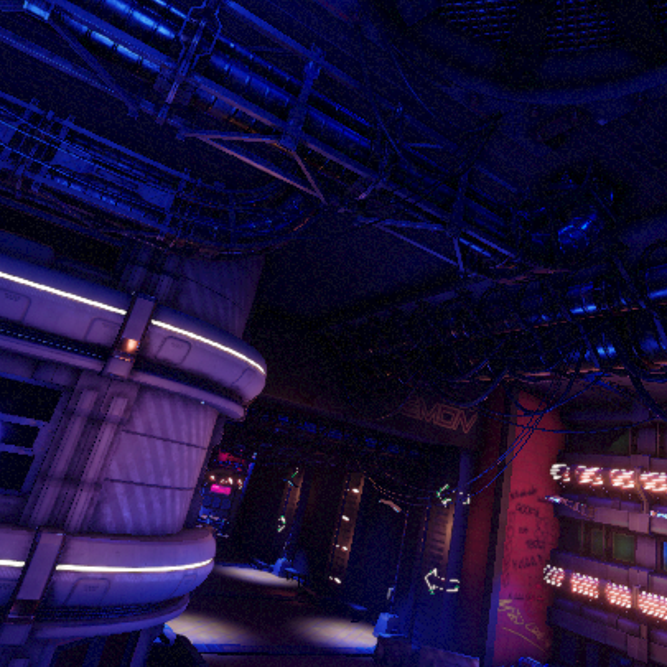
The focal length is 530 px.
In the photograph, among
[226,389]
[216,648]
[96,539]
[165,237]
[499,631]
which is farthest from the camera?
[499,631]

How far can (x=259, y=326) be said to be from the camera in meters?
22.5

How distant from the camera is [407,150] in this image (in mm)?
7330

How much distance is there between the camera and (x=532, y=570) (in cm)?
2519

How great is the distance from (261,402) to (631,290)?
694 inches

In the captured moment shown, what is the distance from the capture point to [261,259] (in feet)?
51.6

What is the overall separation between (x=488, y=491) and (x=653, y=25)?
77.8 feet

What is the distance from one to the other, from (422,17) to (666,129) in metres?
4.65

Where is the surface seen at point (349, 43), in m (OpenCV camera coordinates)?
(0.26, -4.47, 7.71)

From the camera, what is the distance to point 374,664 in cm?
2313

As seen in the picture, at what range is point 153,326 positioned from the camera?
11.9m

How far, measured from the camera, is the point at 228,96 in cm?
560

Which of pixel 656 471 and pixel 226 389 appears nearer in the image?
pixel 226 389

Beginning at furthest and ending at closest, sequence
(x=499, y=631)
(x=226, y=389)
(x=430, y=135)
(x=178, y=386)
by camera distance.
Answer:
(x=499, y=631) > (x=226, y=389) > (x=178, y=386) > (x=430, y=135)

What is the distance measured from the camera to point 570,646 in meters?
24.6

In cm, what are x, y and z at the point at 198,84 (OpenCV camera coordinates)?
(-139, -262, 551)

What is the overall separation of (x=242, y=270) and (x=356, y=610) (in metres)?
22.0

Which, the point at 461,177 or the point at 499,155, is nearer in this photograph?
the point at 461,177

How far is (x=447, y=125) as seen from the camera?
615 cm

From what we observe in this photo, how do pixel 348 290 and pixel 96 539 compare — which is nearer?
pixel 96 539

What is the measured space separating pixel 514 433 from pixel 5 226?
22.1 m

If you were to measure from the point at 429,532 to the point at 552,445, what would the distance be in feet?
25.5

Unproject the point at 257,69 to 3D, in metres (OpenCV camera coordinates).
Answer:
(-0.92, -3.28, 6.39)
